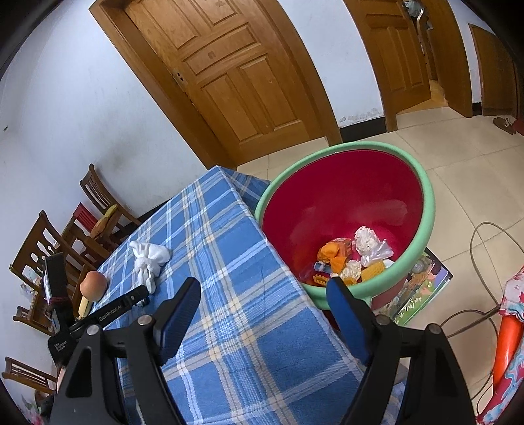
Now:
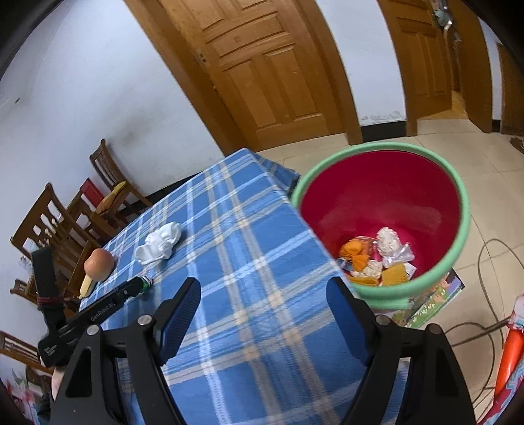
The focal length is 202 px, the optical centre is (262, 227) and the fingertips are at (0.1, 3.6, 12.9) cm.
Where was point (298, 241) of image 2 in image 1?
[255, 251]
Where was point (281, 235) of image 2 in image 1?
[241, 246]
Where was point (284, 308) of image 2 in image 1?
[242, 313]
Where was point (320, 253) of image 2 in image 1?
[273, 260]
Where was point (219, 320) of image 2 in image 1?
[192, 325]
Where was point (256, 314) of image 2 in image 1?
[219, 319]
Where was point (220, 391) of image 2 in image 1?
[193, 390]
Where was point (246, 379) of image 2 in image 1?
[211, 377]
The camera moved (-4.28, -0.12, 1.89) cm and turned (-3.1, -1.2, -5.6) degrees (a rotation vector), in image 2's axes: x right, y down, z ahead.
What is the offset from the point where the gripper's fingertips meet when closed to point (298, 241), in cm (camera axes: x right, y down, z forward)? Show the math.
Match in image 1: (255, 251)
Lens distortion: small
Without the rotation = (255, 251) rotated by (3.1, 1.2, 5.6) degrees = (257, 239)
Disparity in x = 257 - 298 = -41 px
Pixels from centre = 257 - 262 = -5 px
Depth = (focal length * move right - pixels from centre * move ahead) / disparity = (202 * (-4.28) - (-5) * 1.89) / (-41) = (-864.56 - (-9.45)) / (-41) = -855.11 / (-41) = 20.9 cm
Right of the camera = (x - centre x) * depth / focal length = (298 - 262) * 20.9 / 202 = 3.7 cm
Down from the camera = (y - centre y) * depth / focal length = (241 - 227) * 20.9 / 202 = 1.4 cm
From the fingertips = (right, down, depth) - fingertips = (3.7, 1.4, 20.9) - (0.1, 3.6, 12.9) = (3.6, -2.2, 8.0) cm
Would closing now pinch that exact spot? no
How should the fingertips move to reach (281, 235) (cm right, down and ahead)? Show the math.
Match in image 1: (241, 246)
Lens distortion: small
Without the rotation = (241, 246) rotated by (3.1, 1.2, 5.6) degrees = (244, 233)
Disparity in x = 244 - 281 = -37 px
Pixels from centre = 244 - 262 = -18 px
Depth = (focal length * move right - pixels from centre * move ahead) / disparity = (202 * (-4.28) - (-18) * 1.89) / (-37) = (-864.56 - (-34.02)) / (-37) = -830.54 / (-37) = 22.4 cm
Right of the camera = (x - centre x) * depth / focal length = (281 - 262) * 22.4 / 202 = 2.1 cm
Down from the camera = (y - centre y) * depth / focal length = (235 - 227) * 22.4 / 202 = 0.9 cm
From the fingertips = (right, down, depth) - fingertips = (2.1, 0.9, 22.4) - (0.1, 3.6, 12.9) = (2.0, -2.7, 9.5) cm
Would closing now pinch that exact spot? no
